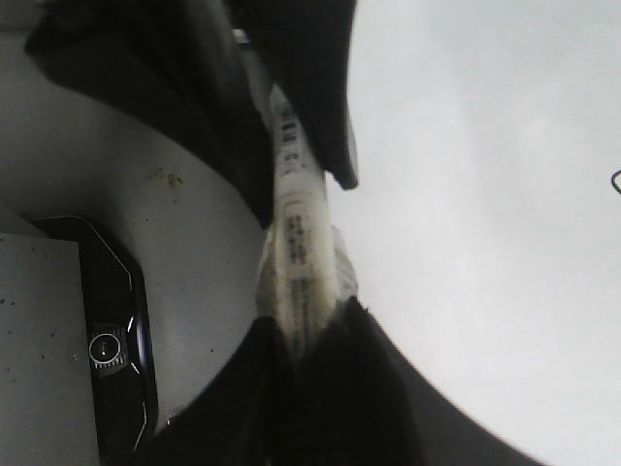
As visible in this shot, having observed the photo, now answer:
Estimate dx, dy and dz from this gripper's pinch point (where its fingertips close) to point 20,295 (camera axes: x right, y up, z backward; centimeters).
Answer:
(-38.3, -6.6, -52.3)

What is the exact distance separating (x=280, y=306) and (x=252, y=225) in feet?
3.32

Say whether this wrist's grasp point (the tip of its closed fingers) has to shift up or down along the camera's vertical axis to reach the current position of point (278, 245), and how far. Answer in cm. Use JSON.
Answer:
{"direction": "up", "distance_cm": 2.6}

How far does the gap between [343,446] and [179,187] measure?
3.456 feet

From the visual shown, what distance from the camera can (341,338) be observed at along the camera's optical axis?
10.7 centimetres

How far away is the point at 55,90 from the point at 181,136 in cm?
114.1

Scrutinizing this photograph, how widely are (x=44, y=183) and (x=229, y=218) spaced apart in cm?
39.7

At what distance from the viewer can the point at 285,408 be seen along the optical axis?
96mm

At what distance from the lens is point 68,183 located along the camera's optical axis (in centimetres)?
104.2

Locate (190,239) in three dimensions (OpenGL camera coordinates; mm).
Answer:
(-263, -39, -1076)

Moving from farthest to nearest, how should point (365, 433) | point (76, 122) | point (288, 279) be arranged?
point (76, 122) → point (288, 279) → point (365, 433)

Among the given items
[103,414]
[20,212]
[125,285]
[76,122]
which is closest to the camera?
[103,414]

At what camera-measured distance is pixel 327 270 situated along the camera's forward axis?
0.378 ft

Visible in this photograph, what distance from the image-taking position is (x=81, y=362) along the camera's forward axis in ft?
2.56

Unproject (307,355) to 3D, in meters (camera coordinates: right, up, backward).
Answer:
(0.000, -0.029, -0.102)

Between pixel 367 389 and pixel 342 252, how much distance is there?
0.155 ft

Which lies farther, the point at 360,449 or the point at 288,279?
the point at 288,279

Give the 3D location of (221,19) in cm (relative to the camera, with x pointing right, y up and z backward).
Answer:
(-1.7, 4.0, -9.5)

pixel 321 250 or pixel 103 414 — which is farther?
pixel 103 414

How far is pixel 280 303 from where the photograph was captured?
0.11 m

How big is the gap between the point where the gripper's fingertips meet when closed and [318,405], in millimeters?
19

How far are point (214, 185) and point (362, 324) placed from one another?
1.04 m

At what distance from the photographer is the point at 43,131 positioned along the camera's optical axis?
1055mm

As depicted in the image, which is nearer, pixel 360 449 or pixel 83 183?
pixel 360 449

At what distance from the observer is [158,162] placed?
1.10 meters

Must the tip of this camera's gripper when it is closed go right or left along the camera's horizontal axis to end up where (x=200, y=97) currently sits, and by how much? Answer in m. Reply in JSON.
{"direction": "left", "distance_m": 0.026}

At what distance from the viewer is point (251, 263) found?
109.5cm
